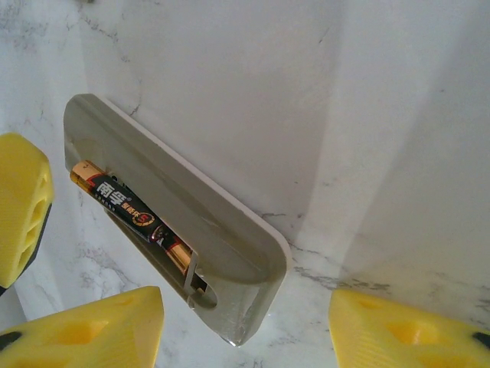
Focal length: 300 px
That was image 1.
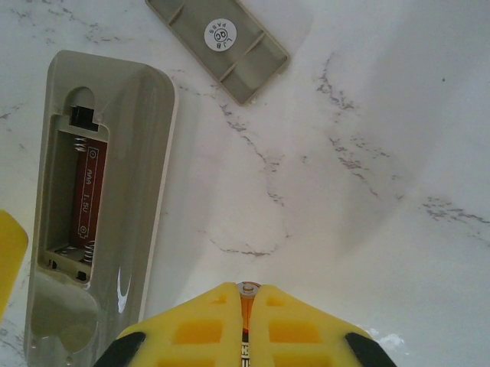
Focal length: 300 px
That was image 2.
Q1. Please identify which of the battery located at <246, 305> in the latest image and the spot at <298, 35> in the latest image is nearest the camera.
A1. battery located at <246, 305> in the latest image

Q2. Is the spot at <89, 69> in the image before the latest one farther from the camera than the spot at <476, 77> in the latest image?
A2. Yes

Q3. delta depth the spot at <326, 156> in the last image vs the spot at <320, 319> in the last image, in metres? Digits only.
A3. 0.031

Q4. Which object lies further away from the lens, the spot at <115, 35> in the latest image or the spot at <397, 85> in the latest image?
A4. spot at <115, 35> in the latest image

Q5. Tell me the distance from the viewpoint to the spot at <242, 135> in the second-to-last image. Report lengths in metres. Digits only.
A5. 0.100

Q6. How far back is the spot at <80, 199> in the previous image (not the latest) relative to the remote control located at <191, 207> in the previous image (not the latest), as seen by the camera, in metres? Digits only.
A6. 0.114

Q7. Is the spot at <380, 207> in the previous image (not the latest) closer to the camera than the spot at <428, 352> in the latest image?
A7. Yes

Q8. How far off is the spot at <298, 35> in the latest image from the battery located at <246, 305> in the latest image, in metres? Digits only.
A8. 0.085

